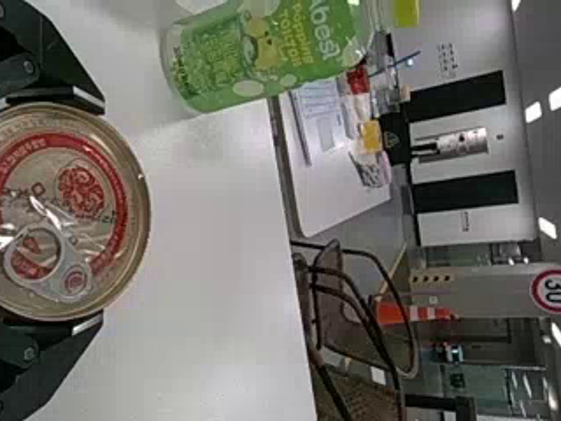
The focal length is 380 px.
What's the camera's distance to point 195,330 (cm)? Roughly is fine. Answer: It's about 24 centimeters away.
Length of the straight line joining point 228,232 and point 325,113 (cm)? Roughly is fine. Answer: Somewhere around 70 centimeters.
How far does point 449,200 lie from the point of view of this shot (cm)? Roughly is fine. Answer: Close to 705 centimeters.
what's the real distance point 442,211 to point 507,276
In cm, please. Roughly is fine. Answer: About 341 centimeters apart.
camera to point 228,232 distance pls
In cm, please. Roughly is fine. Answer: The camera is 29 centimeters from point 228,232.
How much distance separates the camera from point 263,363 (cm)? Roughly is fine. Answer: It's about 31 centimeters away.
